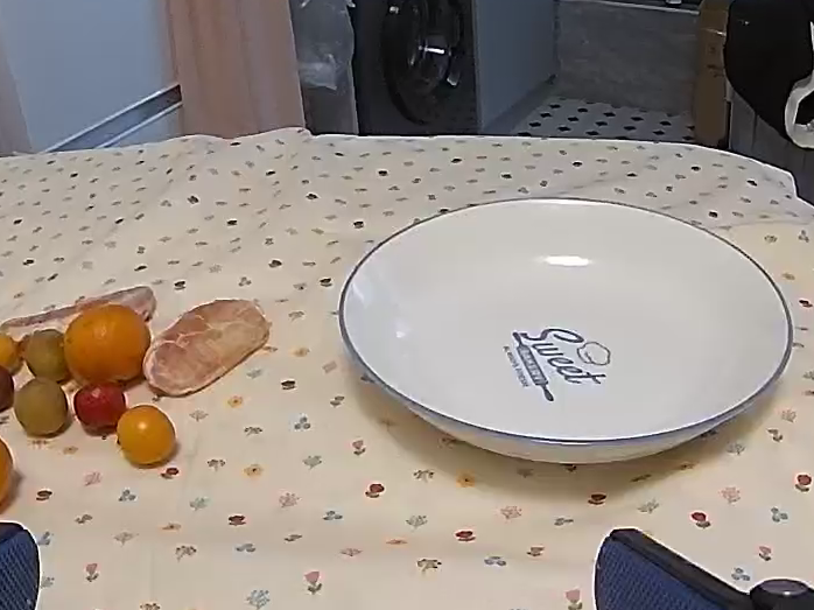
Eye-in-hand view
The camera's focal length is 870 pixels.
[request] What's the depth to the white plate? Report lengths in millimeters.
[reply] It's roughly 425 millimeters from the lens.
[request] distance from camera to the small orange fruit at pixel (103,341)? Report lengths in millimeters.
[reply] About 416 millimeters.
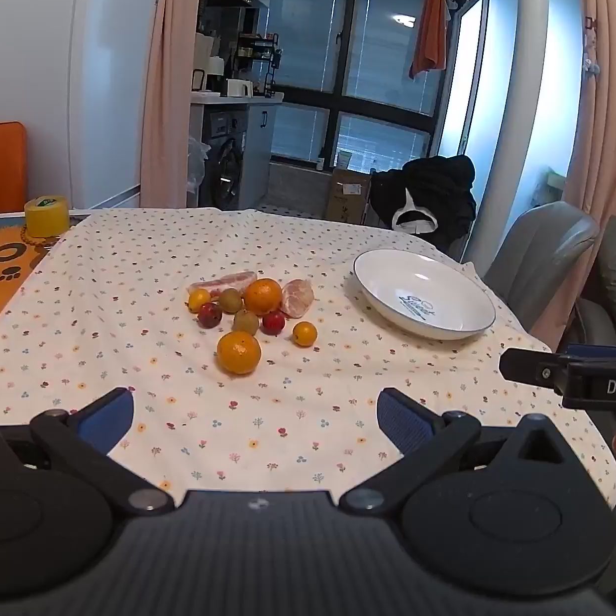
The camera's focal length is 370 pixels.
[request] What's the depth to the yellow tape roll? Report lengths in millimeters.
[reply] It's roughly 530 millimeters from the lens.
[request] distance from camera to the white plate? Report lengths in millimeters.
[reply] About 498 millimeters.
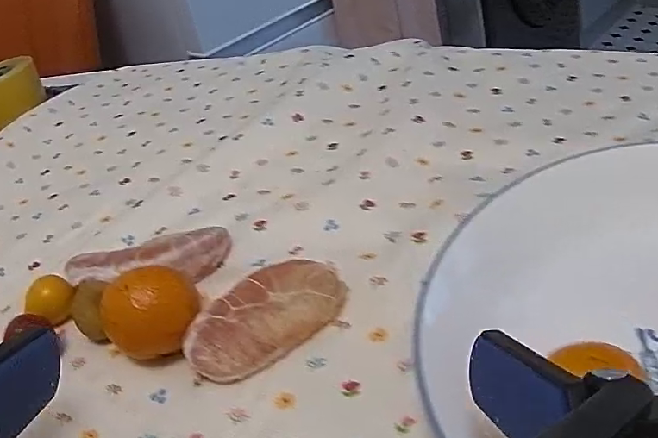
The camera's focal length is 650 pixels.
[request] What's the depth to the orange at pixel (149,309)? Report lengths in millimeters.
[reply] It's roughly 261 millimeters from the lens.
